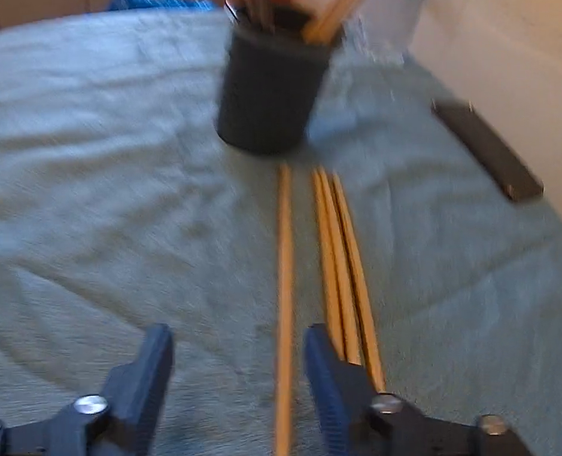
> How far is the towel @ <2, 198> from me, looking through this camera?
7.7 in
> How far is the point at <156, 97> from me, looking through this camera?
11.9 in
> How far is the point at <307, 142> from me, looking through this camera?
11.9 in
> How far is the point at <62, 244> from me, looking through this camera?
7.4 in
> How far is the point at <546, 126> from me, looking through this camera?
17.8 in
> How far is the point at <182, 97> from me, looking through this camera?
12.2 in
